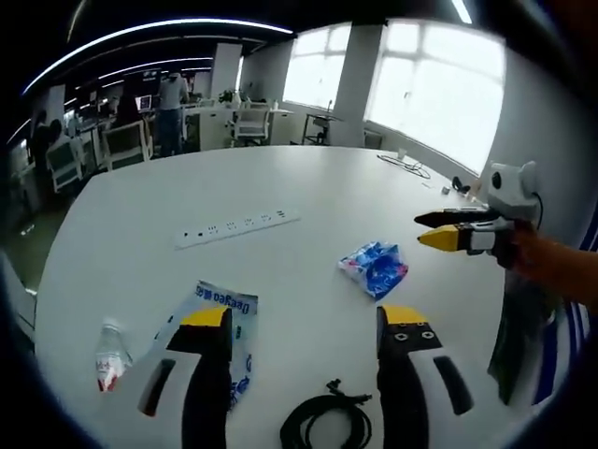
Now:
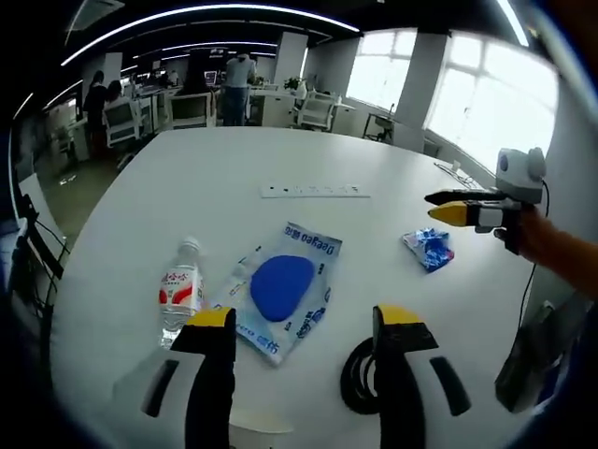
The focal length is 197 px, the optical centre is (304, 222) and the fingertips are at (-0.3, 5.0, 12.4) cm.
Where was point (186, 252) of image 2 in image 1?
[107, 334]
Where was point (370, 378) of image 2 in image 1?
[313, 436]
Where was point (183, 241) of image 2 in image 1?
[103, 324]
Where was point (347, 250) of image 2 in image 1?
[268, 301]
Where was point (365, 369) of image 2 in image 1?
[307, 429]
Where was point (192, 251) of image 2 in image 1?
[112, 333]
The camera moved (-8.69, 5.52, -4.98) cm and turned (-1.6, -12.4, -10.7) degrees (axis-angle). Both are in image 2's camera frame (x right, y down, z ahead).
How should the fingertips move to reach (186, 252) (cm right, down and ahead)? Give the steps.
In image 1: (107, 334)
Lens distortion: too large to triangulate
Depth by eye ≈ 22.5 cm
Right of the camera ≈ -15.6 cm
Down from the camera ≈ 3.9 cm
From the fingertips = (right, down, depth) - fingertips = (-15.6, 3.9, 22.5) - (-0.3, 5.0, 12.4) = (-15.3, -1.1, 10.1) cm
Is that point where the fingertips would close? no
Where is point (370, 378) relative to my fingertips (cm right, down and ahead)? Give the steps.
In image 1: (313, 436)
Lens distortion: too large to triangulate
Depth by eye ≈ 17.6 cm
Right of the camera ≈ 8.1 cm
Down from the camera ≈ 19.2 cm
From the fingertips = (right, down, depth) - fingertips = (8.1, 19.2, 17.6) - (-0.3, 5.0, 12.4) = (8.4, 14.2, 5.2) cm
Is that point where the fingertips would close? no
